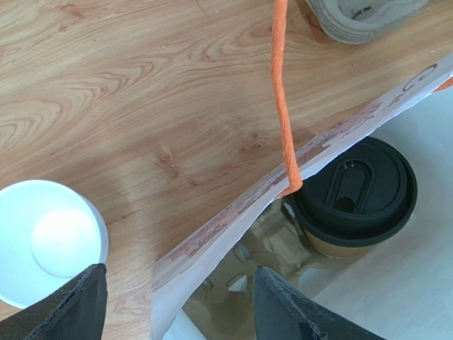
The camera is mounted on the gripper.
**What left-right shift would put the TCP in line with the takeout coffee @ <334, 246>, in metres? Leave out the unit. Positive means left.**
-0.115

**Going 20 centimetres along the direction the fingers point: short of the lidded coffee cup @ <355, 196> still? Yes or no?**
No.

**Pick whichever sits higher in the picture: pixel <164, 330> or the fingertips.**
The fingertips.

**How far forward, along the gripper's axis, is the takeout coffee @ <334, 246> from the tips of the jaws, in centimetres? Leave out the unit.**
11.0

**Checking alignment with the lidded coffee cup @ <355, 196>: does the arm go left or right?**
right

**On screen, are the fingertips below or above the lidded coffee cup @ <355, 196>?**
Below.

